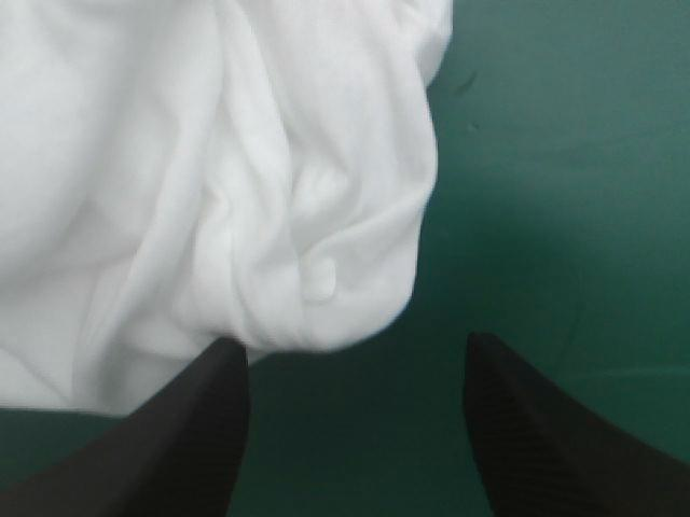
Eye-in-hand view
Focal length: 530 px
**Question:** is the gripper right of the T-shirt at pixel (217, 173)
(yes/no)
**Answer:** yes

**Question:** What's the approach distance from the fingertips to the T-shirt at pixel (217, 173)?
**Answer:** 7 mm forward.

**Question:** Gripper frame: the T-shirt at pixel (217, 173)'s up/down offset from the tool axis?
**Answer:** Roughly 45 mm up.

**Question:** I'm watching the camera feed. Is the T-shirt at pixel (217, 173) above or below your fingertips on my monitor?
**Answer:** The T-shirt at pixel (217, 173) appears above the fingertips in the frame.

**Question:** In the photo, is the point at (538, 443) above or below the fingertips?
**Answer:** In the photo, the point at (538, 443) is below the fingertips.

